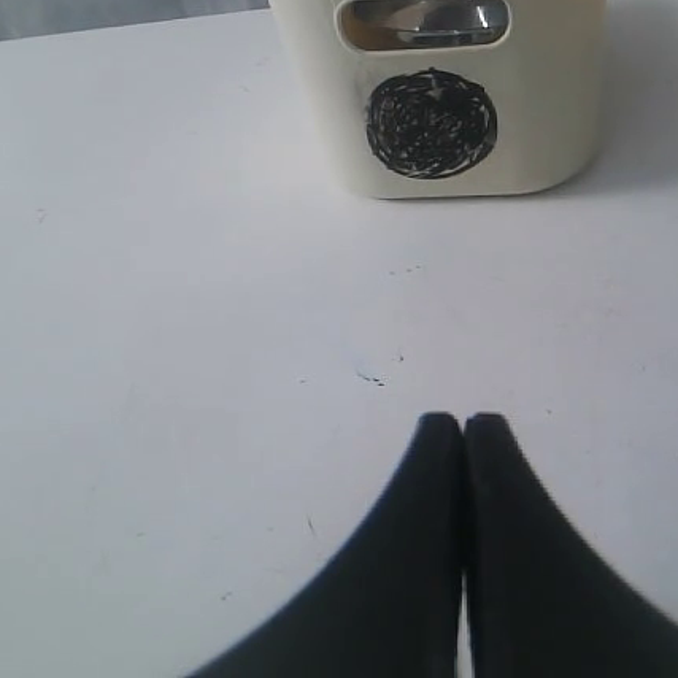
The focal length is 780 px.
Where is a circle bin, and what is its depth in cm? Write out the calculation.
Position in the image: (431, 91)
Opposite edges: (291, 57), (602, 57)
Apparent span = 602 - 291 = 311 px
Physical span ≈ 15.4 cm
Depth = focal length · physical span / apparent span = 780 · 15.4 / 311 = 38.6 cm
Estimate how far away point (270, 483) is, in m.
0.29
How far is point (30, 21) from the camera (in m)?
0.77
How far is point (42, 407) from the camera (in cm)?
34.2
